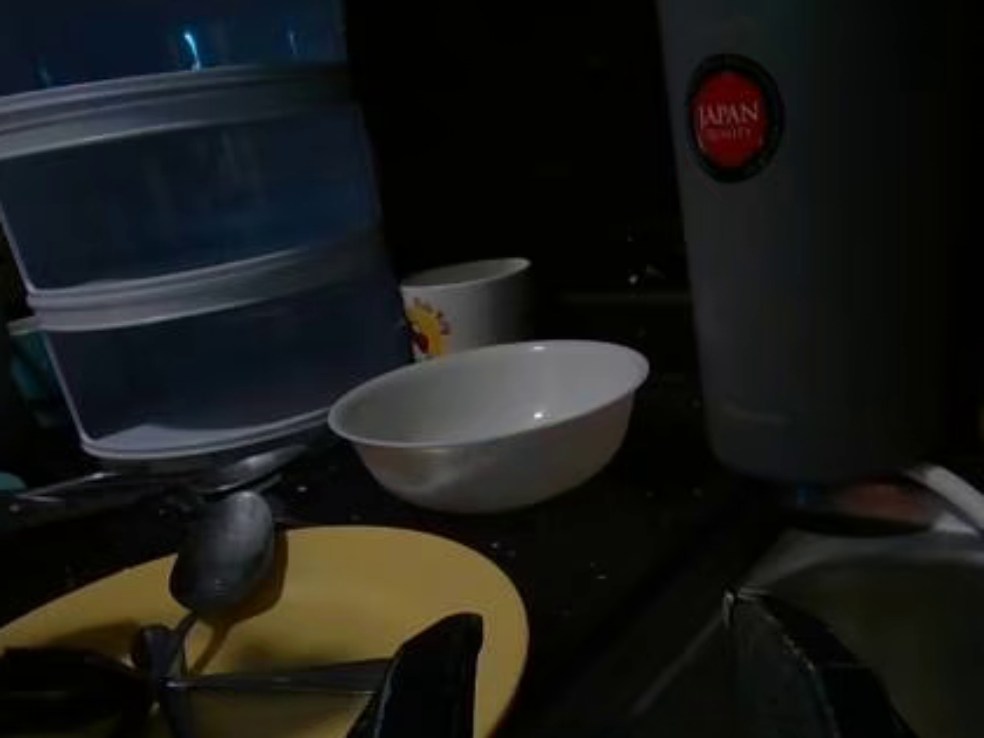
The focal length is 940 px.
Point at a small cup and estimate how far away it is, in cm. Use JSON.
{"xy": [465, 305], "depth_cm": 56.2}
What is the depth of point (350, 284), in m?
0.588
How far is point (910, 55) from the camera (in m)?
0.344
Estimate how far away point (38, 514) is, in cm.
48.1
